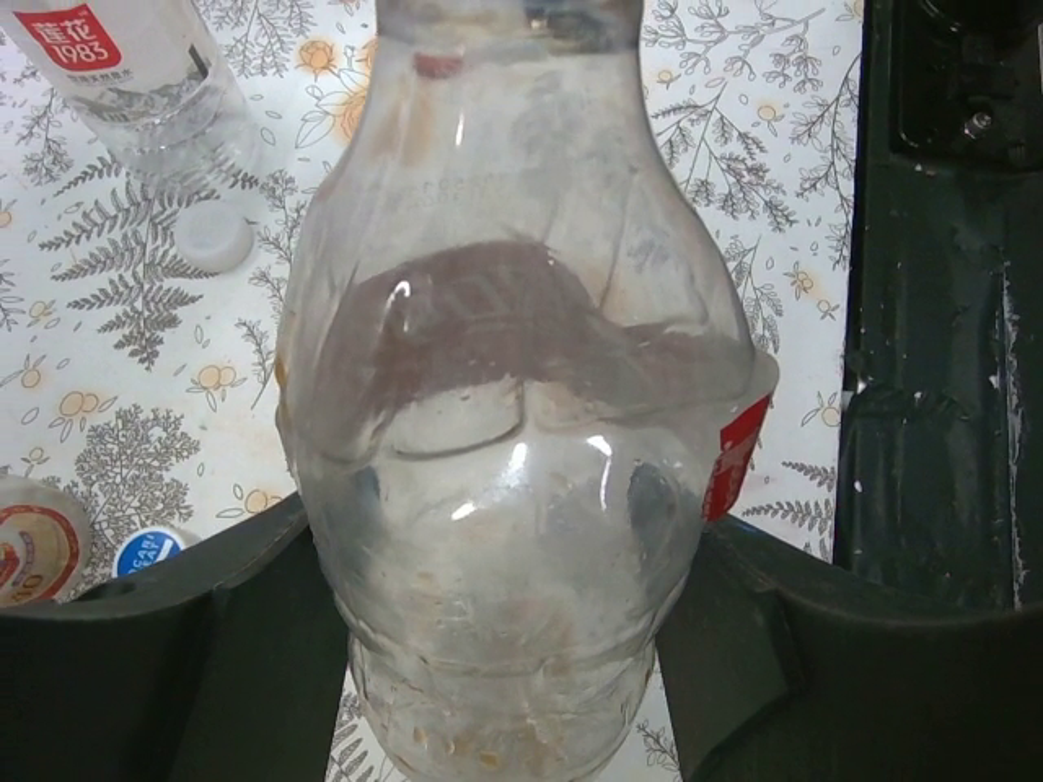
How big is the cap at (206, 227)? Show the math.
Real span ≈ 3.5 cm
Edges: (192, 205), (233, 268)
Span in the image = √((233 - 192)² + (268 - 205)²) = 75 px
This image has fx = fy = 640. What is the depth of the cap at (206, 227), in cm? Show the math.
Depth = focal length · real span / span in the image = 640 · 3.5 / 75 = 29.9 cm
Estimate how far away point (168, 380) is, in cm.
27.7
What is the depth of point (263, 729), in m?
0.09
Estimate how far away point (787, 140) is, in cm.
31.5
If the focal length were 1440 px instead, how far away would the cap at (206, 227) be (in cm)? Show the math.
Depth = focal length · real span / span in the image = 1440 · 3.5 / 75 = 67.2 cm
